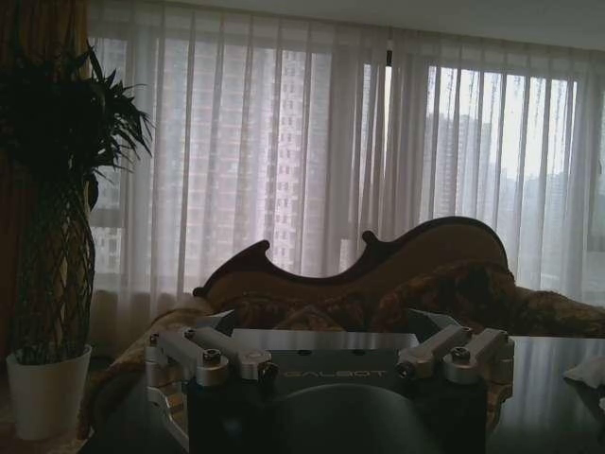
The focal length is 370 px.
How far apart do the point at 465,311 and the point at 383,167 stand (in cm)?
119.7

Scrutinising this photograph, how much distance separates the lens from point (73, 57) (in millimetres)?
1607

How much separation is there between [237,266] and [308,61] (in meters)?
1.480

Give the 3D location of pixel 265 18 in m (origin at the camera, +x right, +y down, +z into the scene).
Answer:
(-0.247, -1.401, 2.423)

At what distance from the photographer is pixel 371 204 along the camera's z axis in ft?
8.411

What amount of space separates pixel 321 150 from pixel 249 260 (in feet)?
3.274

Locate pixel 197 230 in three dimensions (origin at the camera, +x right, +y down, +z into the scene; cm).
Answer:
(-68.8, -1.3, 242.3)

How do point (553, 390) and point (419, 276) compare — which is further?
point (419, 276)

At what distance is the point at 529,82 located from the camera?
8.742ft

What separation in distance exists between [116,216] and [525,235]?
2823 mm

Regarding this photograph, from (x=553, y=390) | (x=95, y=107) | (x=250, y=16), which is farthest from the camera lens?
(x=250, y=16)

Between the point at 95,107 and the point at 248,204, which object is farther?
the point at 248,204

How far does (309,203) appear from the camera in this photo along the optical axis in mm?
2504

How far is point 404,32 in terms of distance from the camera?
2.558 metres

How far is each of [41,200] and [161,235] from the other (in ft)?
2.723

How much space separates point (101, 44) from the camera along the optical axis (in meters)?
2.317

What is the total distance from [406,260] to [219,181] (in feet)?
4.203

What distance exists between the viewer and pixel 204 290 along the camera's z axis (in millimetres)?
1848

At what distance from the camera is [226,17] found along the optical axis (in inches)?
94.36

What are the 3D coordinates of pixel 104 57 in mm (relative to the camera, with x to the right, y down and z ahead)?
(-1243, -1098, 2316)

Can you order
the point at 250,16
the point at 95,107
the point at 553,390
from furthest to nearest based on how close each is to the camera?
the point at 250,16
the point at 95,107
the point at 553,390

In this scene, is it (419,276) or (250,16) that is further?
(250,16)

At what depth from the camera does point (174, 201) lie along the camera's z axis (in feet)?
7.880
